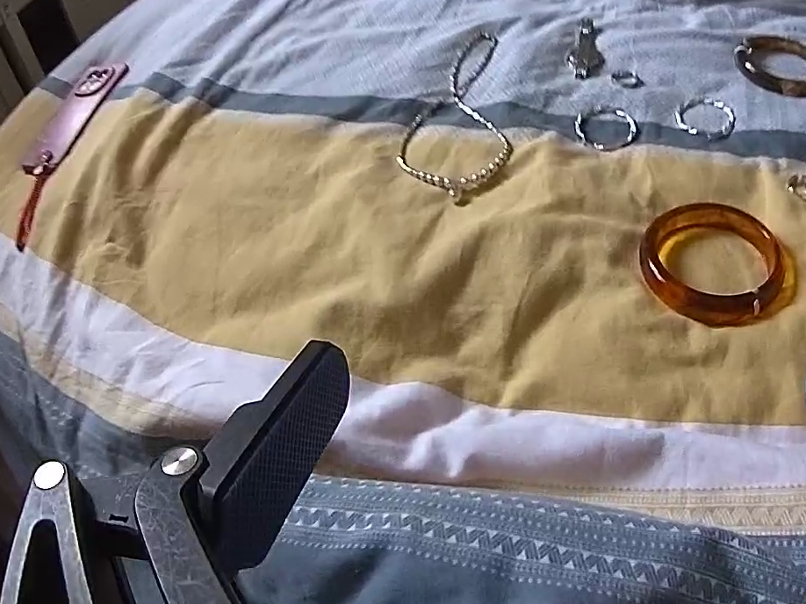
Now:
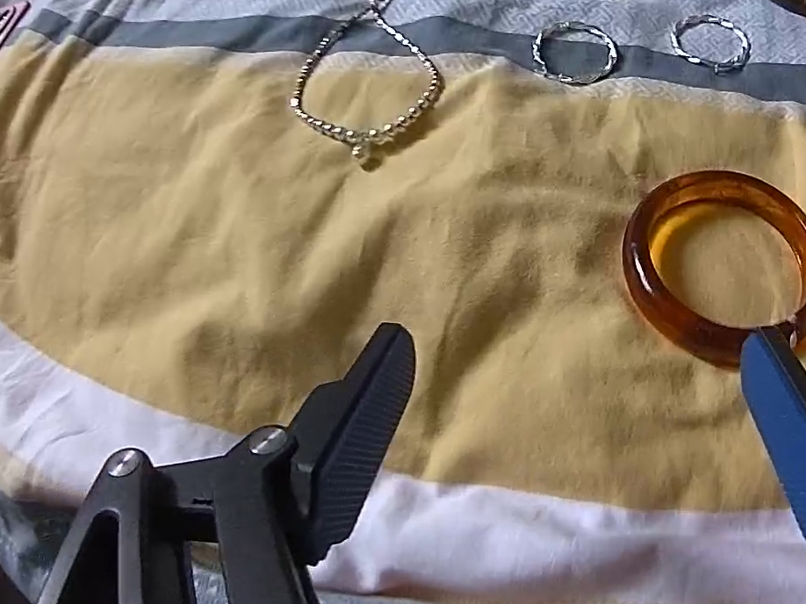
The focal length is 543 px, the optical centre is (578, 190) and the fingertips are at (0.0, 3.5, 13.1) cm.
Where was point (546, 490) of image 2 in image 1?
[587, 409]
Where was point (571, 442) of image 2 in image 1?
[605, 373]
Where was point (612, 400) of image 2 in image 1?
[633, 345]
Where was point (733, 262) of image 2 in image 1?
[717, 263]
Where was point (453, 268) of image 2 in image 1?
[525, 263]
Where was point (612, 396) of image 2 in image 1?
[633, 343]
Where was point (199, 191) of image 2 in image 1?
[327, 217]
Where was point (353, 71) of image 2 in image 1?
[444, 139]
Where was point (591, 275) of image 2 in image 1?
[618, 268]
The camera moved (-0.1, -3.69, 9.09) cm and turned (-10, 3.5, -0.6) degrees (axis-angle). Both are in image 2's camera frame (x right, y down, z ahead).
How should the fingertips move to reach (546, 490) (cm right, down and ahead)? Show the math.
In image 1: (587, 409)
Lens distortion: too large to triangulate
Depth: about 14.5 cm
Right of the camera: about -1.0 cm
Down from the camera: about 9.0 cm
Offset = (right, down, depth) - fingertips = (-1.0, 9.0, 14.5) - (0.0, 3.5, 13.1) = (-1.0, 5.5, 1.4) cm
Would closing now pinch that exact spot? no
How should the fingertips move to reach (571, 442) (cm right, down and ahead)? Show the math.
In image 1: (605, 373)
Lens distortion: noticeable, but triangulation still works here
Corrected for the turn = (605, 373) rotated by (10, -3.5, 0.6) degrees = (570, 272)
Parallax in y = 272 - 442 = -170 px
Pixels from centre = 272 - 190 = 82 px
Depth = (focal length * move down - pixels from centre * move ahead) / parallax = (543 * (-3.69) - 82 * 9.09) / (-170) = (-2003.67 - 745.38) / (-170) = -2749.05 / (-170) = 16.2 cm
Right of the camera: about -0.2 cm
Down from the camera: about 8.2 cm
Offset = (right, down, depth) - fingertips = (-0.2, 8.2, 16.2) - (0.0, 3.5, 13.1) = (-0.2, 4.7, 3.1) cm
Would closing now pinch that exact spot? no
